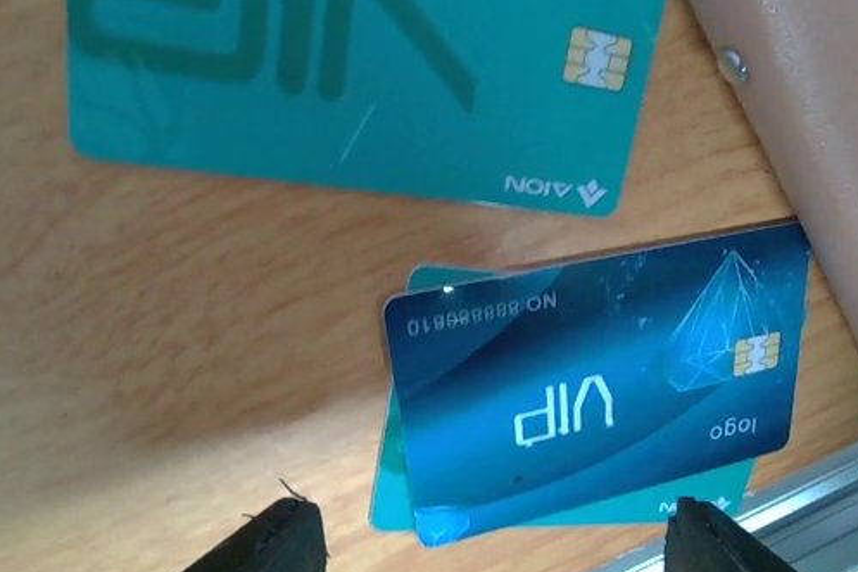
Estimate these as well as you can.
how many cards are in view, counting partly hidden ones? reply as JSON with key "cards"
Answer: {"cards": 3}
Relative to the gripper, where exactly is the large teal VIP card at (359,44): left/right, above/below, ahead/behind (mm)? Number only. Positive means right and up and forward.
Answer: [-20, 62, 34]
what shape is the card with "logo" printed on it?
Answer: It's a rectangle with rounded corners.
Give the lateral move that would center the gripper on the blue VIP card at (591,389). (in mm) Number only. Count right as positive.
Answer: 18
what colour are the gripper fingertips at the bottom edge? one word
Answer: Black
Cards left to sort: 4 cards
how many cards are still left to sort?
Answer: There are 4 cards left to sort.
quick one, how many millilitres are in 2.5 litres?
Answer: 2.5 litres is 2500 millilitres.
find the forward offset of the blue VIP card at (591,389) from the fingertips along the tool axis
(in mm) Number only.
Answer: 40
